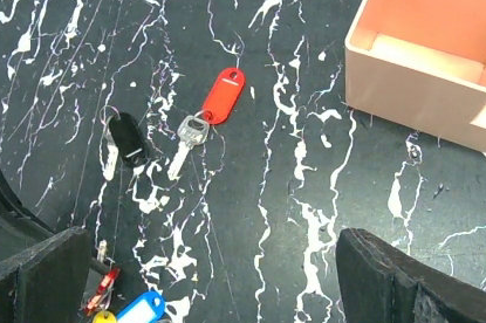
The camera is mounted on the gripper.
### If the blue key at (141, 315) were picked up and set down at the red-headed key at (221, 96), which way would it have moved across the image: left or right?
right

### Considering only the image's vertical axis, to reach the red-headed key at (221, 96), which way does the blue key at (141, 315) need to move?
up

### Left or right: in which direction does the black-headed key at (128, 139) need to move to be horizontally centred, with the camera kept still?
right

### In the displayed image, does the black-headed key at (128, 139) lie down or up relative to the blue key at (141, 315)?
up

